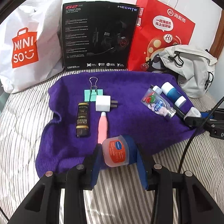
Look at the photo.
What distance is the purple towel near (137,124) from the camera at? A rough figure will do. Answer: 21cm.
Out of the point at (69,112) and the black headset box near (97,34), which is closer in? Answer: The point at (69,112).
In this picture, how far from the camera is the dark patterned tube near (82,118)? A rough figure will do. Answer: 19cm.
